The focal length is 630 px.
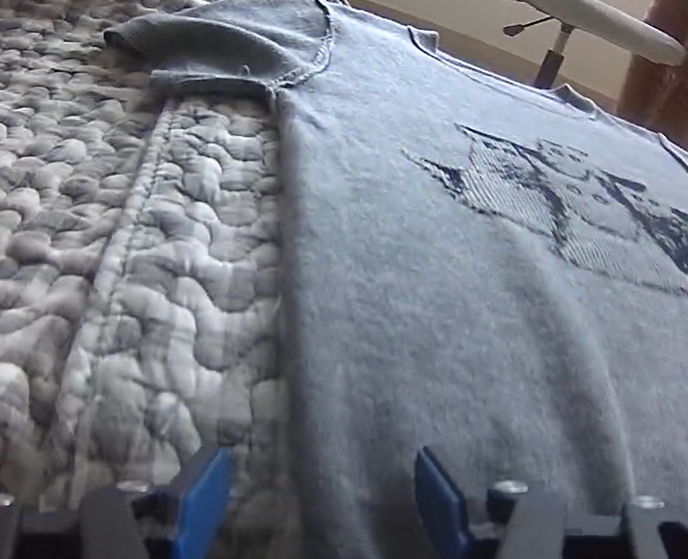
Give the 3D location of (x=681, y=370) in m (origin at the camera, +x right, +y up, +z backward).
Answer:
(0.158, -0.040, -0.260)

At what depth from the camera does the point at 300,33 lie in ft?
1.413

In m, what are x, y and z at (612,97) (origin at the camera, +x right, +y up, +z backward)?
(1.085, 0.742, -2.290)

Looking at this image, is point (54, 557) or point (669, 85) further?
point (669, 85)

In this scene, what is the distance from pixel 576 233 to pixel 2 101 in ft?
1.067

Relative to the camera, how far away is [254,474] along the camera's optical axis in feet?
0.535

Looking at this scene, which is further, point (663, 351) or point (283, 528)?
point (663, 351)

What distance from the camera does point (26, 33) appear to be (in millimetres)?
366

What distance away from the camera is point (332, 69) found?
390mm

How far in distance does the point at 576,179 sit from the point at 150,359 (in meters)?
0.318

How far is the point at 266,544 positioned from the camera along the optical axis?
15.6cm

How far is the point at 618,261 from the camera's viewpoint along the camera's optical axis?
320mm

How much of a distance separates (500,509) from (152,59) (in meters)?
0.353

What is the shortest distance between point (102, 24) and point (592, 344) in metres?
0.378

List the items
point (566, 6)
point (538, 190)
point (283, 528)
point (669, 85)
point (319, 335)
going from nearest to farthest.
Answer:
point (283, 528) → point (319, 335) → point (538, 190) → point (566, 6) → point (669, 85)

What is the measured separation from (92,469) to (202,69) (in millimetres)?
258

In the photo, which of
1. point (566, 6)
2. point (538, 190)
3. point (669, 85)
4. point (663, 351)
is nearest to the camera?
point (663, 351)

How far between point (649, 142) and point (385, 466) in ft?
1.728

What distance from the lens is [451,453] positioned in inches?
7.12

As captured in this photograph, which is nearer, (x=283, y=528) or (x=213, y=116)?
(x=283, y=528)

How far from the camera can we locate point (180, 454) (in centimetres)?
16.0

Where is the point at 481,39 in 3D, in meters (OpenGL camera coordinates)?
(0.533, 0.929, -2.260)

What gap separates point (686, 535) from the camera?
7.4 centimetres
